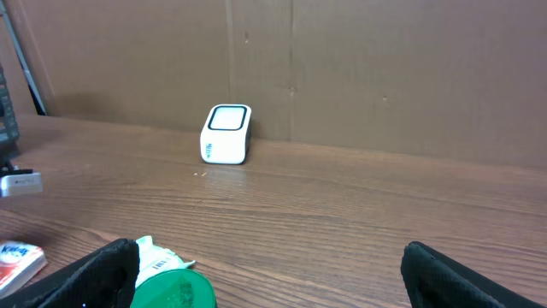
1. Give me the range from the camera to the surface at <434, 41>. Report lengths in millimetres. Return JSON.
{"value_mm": 492}
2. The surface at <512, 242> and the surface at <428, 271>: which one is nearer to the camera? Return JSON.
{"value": "surface at <428, 271>"}
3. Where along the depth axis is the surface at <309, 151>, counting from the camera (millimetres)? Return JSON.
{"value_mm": 606}
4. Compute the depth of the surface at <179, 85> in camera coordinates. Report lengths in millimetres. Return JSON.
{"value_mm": 697}
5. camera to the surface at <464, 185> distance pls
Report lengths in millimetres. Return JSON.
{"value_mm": 477}
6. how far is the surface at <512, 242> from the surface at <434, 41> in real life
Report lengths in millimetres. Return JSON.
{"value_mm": 344}
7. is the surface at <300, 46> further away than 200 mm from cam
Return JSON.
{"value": true}
